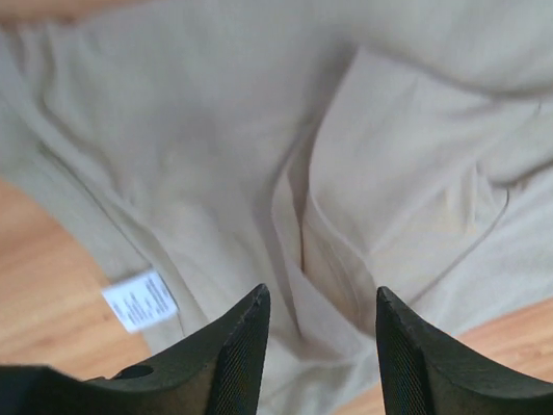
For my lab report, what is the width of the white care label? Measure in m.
0.031m
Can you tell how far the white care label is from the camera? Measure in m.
0.224m
